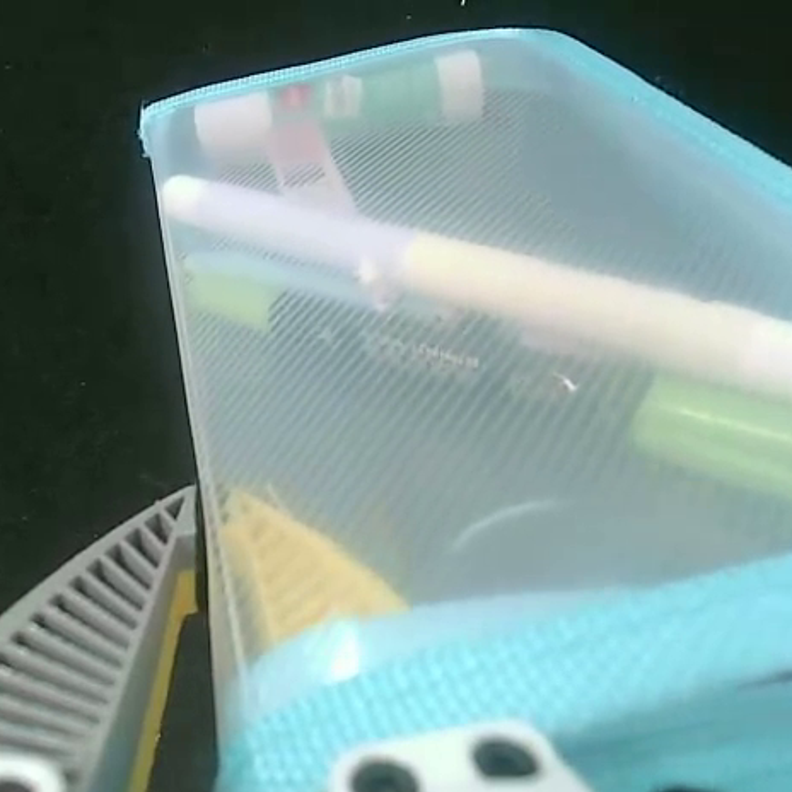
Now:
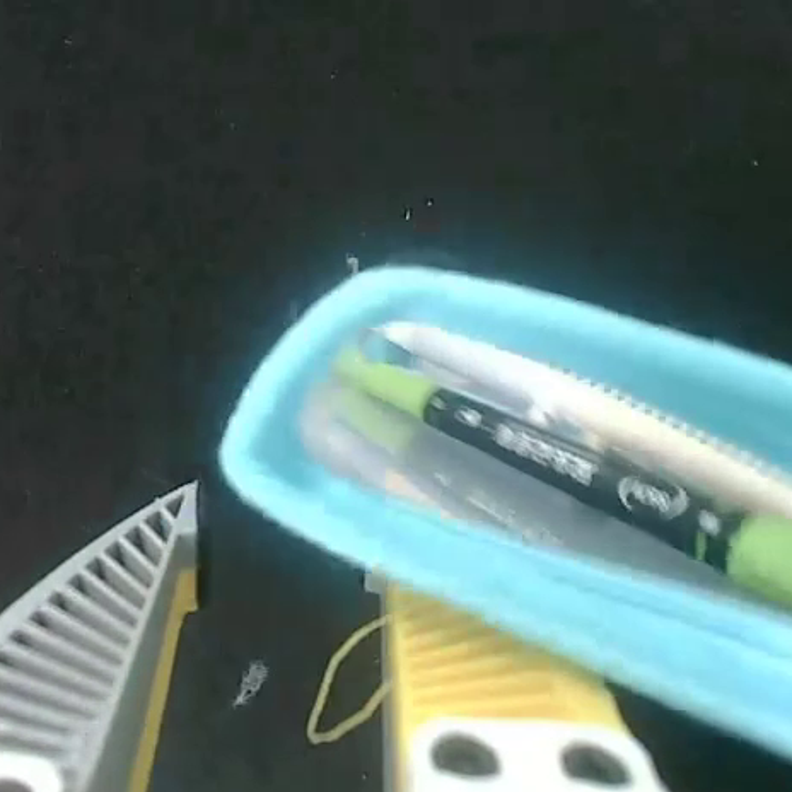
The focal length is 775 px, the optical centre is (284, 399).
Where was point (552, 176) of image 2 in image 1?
out of view
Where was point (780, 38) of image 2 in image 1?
out of view
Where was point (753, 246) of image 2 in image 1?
out of view
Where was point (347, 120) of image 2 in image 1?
out of view
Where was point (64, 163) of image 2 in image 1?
out of view
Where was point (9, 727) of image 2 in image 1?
on the gripper
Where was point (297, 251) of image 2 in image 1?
out of view
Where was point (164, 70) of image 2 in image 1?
out of view
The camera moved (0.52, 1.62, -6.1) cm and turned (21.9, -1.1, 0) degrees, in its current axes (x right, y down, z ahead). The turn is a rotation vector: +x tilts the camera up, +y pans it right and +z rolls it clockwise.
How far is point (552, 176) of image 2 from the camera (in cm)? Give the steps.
Match in image 1: out of view, so can't triangulate
Depth by eye: about 31.1 cm
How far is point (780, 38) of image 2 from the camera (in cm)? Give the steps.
Match in image 1: out of view, so can't triangulate
Depth by eye: about 32.4 cm
